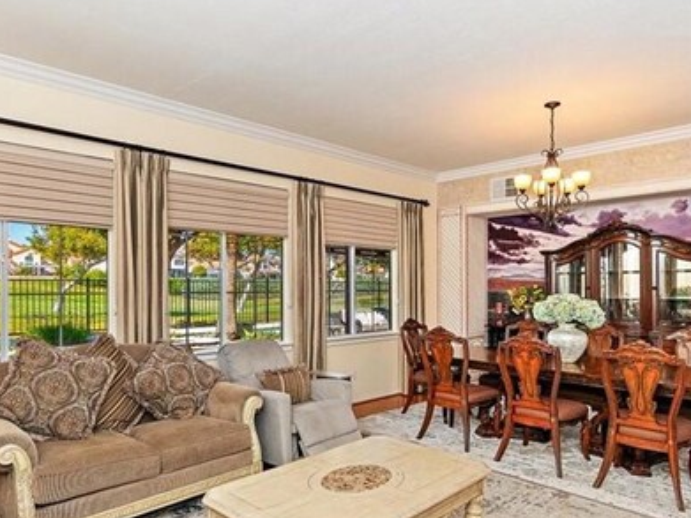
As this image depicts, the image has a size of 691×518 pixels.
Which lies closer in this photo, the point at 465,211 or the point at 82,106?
the point at 82,106

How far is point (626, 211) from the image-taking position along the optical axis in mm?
6397

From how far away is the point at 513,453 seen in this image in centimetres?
416

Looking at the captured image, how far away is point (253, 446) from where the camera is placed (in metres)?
3.35

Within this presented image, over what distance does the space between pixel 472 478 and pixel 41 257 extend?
3278 mm

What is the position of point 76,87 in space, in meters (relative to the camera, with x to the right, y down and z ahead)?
(-1.98, -1.25, 3.79)

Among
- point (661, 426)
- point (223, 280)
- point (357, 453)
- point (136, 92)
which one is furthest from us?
point (223, 280)

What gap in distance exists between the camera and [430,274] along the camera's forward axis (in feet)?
22.5

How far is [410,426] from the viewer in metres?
4.94

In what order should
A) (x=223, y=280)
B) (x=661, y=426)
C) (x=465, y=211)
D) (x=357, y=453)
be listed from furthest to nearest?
(x=465, y=211) > (x=223, y=280) > (x=661, y=426) > (x=357, y=453)

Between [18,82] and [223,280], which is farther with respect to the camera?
[223,280]

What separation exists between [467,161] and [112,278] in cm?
425

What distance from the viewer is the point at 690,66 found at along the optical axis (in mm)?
3669

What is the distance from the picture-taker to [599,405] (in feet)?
13.8

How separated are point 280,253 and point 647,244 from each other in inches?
160

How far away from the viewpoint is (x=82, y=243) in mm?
3881

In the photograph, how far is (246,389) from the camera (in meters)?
3.49

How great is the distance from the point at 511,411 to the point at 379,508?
2.15 meters

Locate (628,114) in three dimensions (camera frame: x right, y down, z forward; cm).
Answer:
(244, -124, 463)

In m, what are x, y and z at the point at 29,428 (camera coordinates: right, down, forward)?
(-1.80, 0.96, 2.81)

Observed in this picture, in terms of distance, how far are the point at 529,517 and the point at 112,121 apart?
4.01m

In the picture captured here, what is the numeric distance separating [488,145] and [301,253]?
2.31 metres
